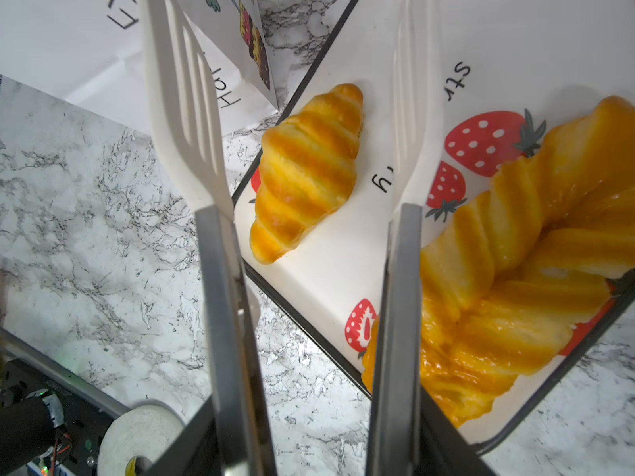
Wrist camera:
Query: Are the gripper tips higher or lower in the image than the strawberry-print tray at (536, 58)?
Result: lower
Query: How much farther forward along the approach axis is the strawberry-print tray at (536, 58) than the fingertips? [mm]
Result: about 156 millimetres
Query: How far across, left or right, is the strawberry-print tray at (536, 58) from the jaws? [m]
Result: right by 0.155 metres
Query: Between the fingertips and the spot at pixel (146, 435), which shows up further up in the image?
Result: the fingertips
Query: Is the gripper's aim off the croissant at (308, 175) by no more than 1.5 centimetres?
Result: no
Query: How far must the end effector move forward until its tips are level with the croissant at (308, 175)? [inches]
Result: about 4.8 inches
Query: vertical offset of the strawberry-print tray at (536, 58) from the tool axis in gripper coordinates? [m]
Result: up by 0.104 metres
